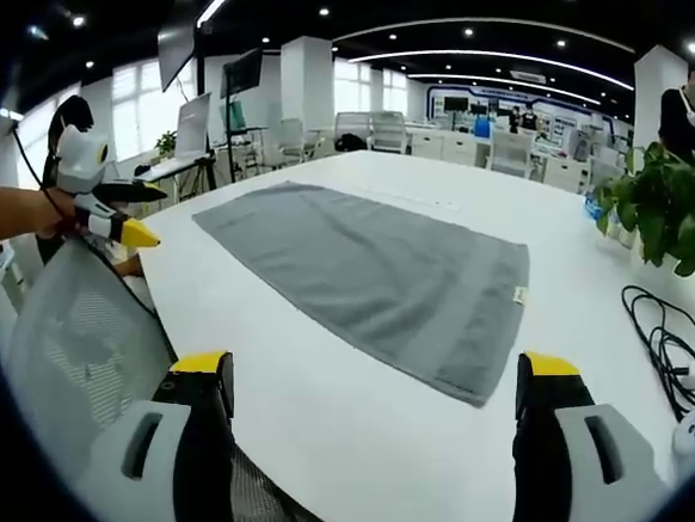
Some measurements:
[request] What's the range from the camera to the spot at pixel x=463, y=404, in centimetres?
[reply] It's 18.4 cm away.
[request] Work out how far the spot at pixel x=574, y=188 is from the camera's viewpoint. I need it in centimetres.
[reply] Maybe 166.6 cm.
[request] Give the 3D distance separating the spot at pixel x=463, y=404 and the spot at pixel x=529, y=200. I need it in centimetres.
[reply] Roughly 73.0 cm.
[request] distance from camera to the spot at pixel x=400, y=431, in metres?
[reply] Close to 0.172 m.
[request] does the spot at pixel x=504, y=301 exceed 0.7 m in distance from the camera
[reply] Nope
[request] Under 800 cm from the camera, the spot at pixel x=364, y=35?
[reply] Yep
